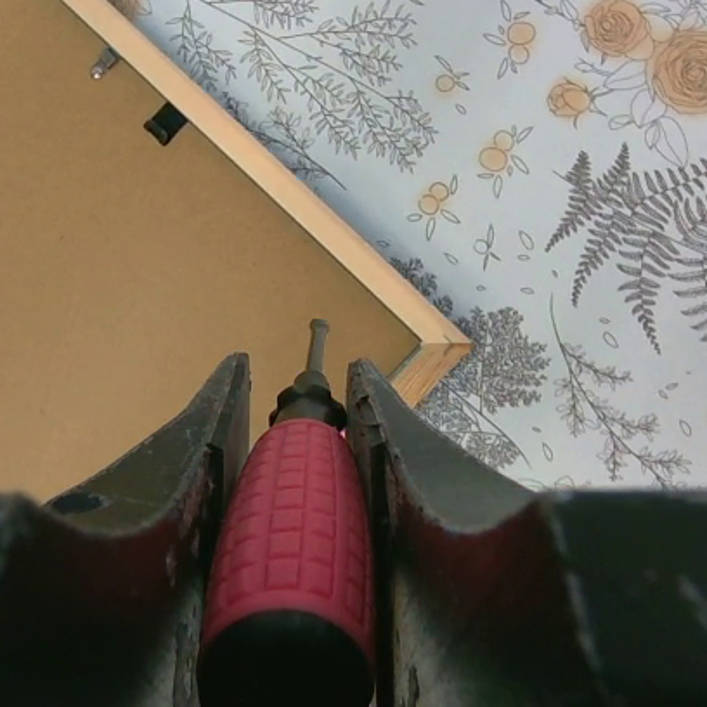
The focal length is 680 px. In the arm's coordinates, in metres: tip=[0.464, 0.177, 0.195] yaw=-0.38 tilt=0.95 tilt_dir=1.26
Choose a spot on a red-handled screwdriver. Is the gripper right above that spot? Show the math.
Red-handled screwdriver: pixel (288, 595)
Where the gripper would land: (297, 373)
Gap right in the picture ~ 0.006 m
Gap up in the picture ~ -0.023 m
Picture right, in the arm's axes = (cos(yaw), sin(yaw)) = (cos(-0.38), sin(-0.38)) = (0.929, -0.371)
Picture up, in the arm's axes = (-sin(yaw), cos(yaw)) = (0.371, 0.929)
Move = gap right * picture right + gap up * picture up = 0.006 * (0.929, -0.371) + (-0.023) * (0.371, 0.929) = (-0.003, -0.024) m
New position = tip + move = (0.464, 0.177) + (-0.003, -0.024) = (0.461, 0.153) m
Distance to move = sqrt((-0.003)**2 + (-0.024)**2) = 0.024 m
Lined up (within 0.02 m)? 0.024 >= 0.02, so no
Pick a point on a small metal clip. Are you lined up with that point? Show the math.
Small metal clip: pixel (108, 58)
Where the gripper would land: (297, 373)
Gap right in the picture ~ -0.109 m
Gap up in the picture ~ 0.145 m
Picture right, in the arm's axes = (cos(yaw), sin(yaw)) = (cos(-0.38), sin(-0.38)) = (0.929, -0.371)
Picture up, in the arm's axes = (-sin(yaw), cos(yaw)) = (0.371, 0.929)
Move = gap right * picture right + gap up * picture up = -0.109 * (0.929, -0.371) + 0.145 * (0.371, 0.929) = (-0.047, 0.175) m
New position = tip + move = (0.464, 0.177) + (-0.047, 0.175) = (0.417, 0.352) m
Distance to move = sqrt((-0.047)**2 + 0.175**2) = 0.181 m
Lined up (within 0.02 m)? 0.181 >= 0.02, so no
